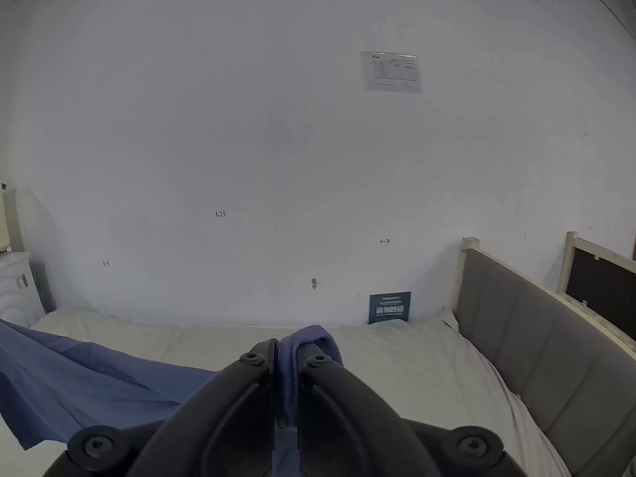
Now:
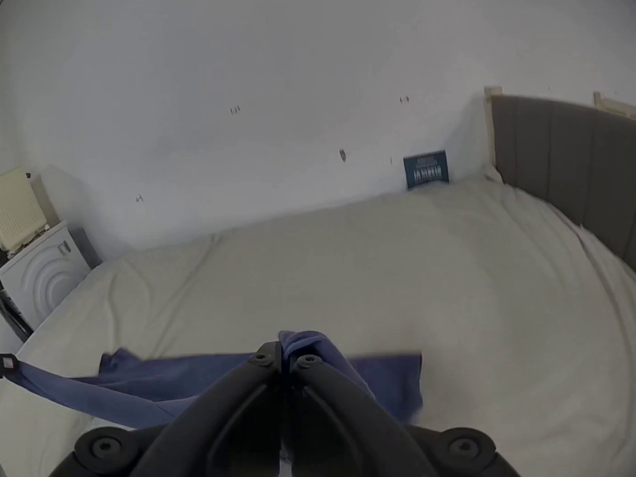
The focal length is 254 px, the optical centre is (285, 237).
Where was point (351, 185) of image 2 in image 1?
[315, 310]
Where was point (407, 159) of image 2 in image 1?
[373, 296]
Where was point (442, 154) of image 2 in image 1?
[407, 294]
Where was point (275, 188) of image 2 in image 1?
[242, 298]
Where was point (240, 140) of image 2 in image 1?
[218, 245]
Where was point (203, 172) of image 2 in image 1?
[175, 263]
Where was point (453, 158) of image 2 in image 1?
[416, 298]
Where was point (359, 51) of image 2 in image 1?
[354, 187]
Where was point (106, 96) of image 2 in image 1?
[97, 148]
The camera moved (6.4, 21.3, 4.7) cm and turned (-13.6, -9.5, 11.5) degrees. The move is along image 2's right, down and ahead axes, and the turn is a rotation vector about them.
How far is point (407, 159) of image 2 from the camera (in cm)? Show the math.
In image 1: (373, 296)
Lens distortion: too large to triangulate
Estimated depth: about 86.2 cm
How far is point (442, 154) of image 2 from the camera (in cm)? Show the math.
In image 1: (407, 294)
Lens distortion: too large to triangulate
Estimated depth: about 82.1 cm
